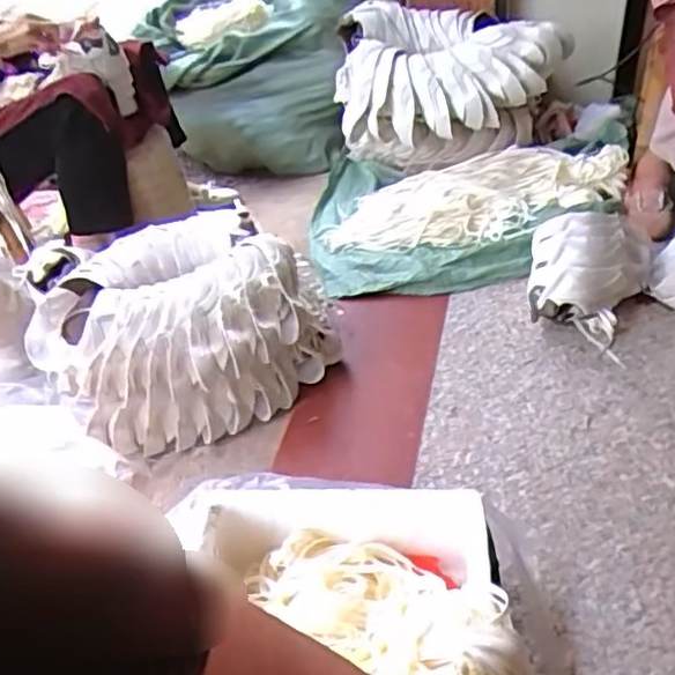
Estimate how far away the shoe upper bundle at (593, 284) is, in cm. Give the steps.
Edge pixels: (616, 213), (616, 363)
Physical size ≈ 26.5 cm
Size in pixels = 363 - 213 = 150 px
Focal length ≈ 720 px
Depth = focal length · physical size / size in pixels = 720 · 26.5 / 150 = 127.2 cm
